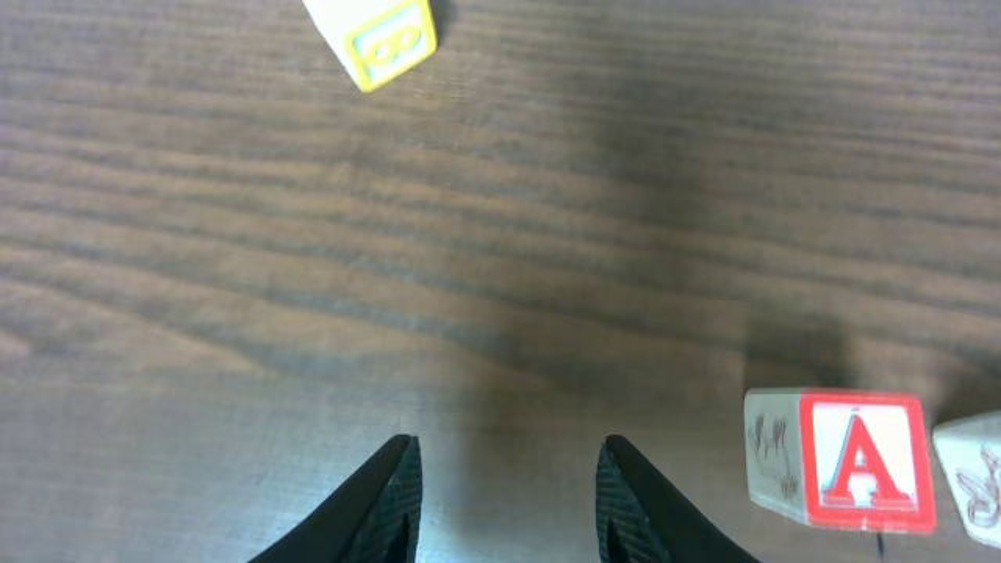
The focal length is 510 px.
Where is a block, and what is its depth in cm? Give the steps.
Position in the image: (839, 463)
Endpoints: (839, 390), (839, 527)
Apparent size = 527 - 390 = 137 px
True size: about 3.1 cm
Distance = focal length * true size / apparent size = 510 * 3.1 / 137 = 11.5 cm
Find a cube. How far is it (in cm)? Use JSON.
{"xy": [967, 438], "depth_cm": 13.7}
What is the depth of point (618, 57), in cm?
17.5
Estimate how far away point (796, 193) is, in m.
0.164
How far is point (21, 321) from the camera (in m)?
0.156
